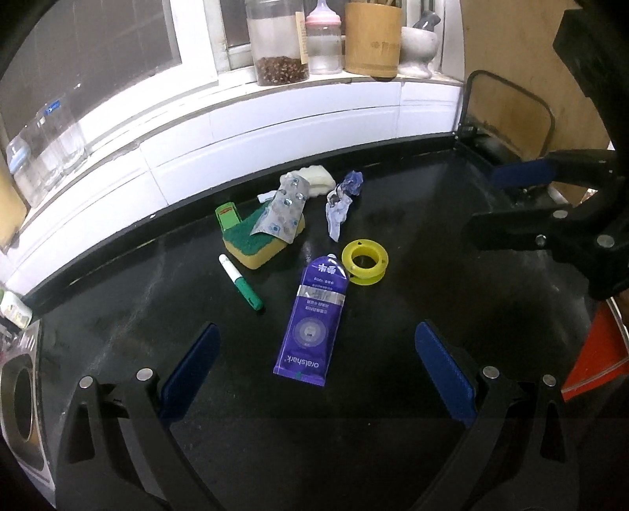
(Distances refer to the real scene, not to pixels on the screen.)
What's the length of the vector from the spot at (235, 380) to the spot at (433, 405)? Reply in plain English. Taking depth into account, the spot at (235, 380) and the spot at (433, 405) are 207 mm apart.
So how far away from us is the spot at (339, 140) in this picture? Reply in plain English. The distance from the camera to the spot at (339, 140) is 391 mm.
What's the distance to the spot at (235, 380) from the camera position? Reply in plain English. The range from the camera to the spot at (235, 380) is 219 mm.
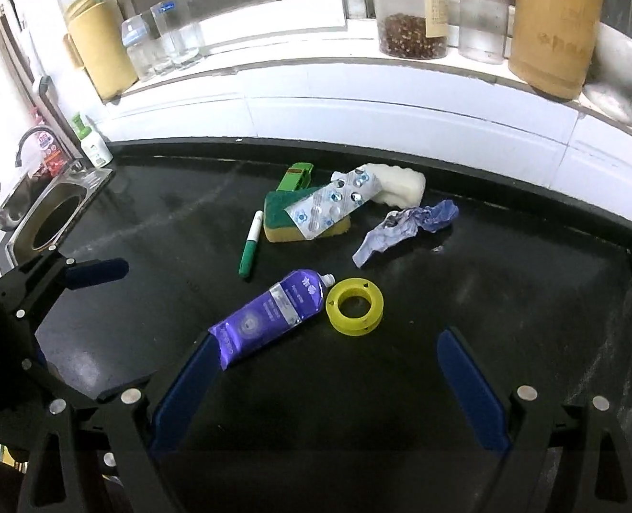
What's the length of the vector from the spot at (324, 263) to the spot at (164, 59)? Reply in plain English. Taking depth into account, the spot at (324, 263) and the spot at (164, 59) are 508 mm apart.
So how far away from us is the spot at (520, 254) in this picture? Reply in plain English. The distance from the camera to the spot at (520, 254) is 293 mm.
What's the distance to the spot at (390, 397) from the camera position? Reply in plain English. The range from the camera to the spot at (390, 397) is 240 mm.
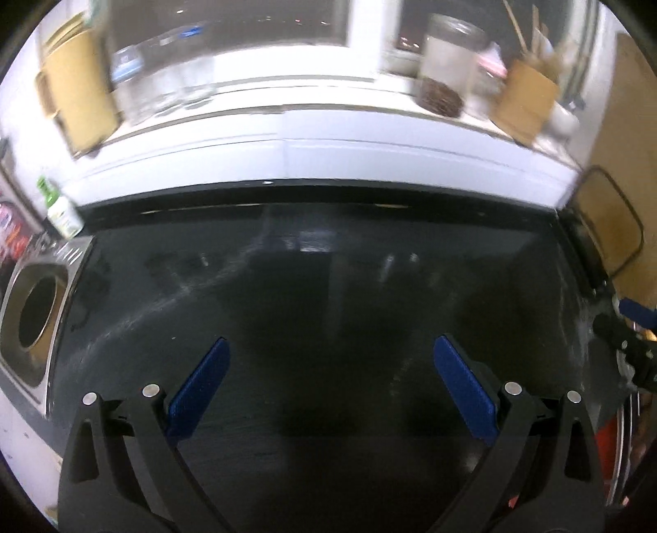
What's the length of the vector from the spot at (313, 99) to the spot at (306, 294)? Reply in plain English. Taking depth into account, the spot at (313, 99) and the spot at (306, 294) are 273 mm apart.
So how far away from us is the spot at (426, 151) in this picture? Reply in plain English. The distance from the camera to the spot at (426, 151) is 350 mm.
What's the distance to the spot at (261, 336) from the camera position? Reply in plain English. The range from the camera to the spot at (261, 336) is 289 mm.
